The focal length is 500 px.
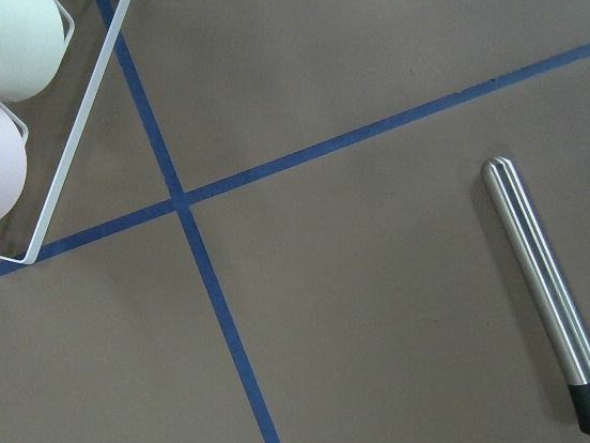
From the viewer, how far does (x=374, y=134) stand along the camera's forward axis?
1.266ft

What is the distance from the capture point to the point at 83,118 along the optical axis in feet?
1.21

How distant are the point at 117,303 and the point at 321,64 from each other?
0.23m

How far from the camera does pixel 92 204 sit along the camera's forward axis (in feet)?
1.18

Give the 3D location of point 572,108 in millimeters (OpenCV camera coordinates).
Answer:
(224, -91, 402)

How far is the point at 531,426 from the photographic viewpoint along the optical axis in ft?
1.17

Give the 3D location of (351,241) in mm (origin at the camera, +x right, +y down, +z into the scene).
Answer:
(42, 15, 370)

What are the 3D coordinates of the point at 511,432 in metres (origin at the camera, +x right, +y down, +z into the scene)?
(0.157, 0.154, 0.354)

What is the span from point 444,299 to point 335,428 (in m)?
0.12

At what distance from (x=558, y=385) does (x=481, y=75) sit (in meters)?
0.25

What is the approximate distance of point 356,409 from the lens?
349mm

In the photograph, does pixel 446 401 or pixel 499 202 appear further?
pixel 499 202

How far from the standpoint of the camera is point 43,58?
0.917 feet

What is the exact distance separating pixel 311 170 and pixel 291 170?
0.01 m

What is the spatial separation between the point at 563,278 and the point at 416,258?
0.378 ft

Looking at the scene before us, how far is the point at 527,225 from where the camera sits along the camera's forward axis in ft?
1.22

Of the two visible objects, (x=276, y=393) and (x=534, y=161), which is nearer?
(x=276, y=393)

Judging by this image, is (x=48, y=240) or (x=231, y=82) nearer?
(x=48, y=240)

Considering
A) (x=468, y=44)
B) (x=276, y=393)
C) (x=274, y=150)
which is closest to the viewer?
(x=276, y=393)

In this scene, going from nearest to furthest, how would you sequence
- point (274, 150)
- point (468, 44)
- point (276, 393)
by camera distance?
point (276, 393) → point (274, 150) → point (468, 44)

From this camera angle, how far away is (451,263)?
0.37m

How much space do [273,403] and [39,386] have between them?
16.0 centimetres

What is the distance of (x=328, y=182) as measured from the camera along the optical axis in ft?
1.24
